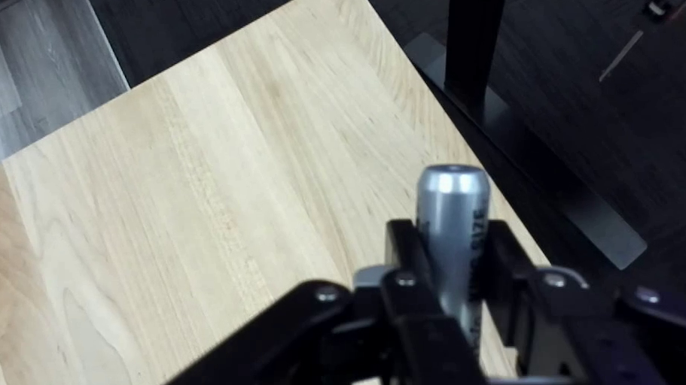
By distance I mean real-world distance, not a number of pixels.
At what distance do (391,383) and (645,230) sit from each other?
48.11 inches

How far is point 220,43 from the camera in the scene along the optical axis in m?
0.39

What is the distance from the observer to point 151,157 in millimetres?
372

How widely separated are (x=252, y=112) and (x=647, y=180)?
3.566 feet

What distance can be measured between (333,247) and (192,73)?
0.532ft

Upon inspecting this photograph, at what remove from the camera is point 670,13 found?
17.68 inches

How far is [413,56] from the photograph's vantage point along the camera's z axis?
125.8cm

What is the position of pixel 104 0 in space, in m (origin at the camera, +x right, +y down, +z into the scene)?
(-0.638, -0.514, 1.496)

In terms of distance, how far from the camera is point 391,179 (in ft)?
1.13

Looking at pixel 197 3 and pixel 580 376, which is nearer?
pixel 580 376

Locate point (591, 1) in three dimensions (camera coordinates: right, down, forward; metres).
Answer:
(0.598, -0.462, 1.333)

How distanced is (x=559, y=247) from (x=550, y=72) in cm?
42.4

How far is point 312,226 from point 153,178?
11.4 cm

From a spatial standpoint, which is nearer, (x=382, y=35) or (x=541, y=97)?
(x=382, y=35)

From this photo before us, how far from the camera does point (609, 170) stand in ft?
3.95

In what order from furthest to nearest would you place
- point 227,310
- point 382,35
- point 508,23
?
point 508,23 > point 382,35 > point 227,310

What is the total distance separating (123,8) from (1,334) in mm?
1318

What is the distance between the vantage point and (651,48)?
1272 mm

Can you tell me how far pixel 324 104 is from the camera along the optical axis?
1.200ft

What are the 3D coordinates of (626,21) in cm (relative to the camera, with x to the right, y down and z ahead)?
(66.9, -40.4, 130.3)

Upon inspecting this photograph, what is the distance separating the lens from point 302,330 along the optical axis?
0.351 feet

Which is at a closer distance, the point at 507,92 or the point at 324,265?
the point at 324,265

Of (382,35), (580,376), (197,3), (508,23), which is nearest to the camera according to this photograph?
(580,376)
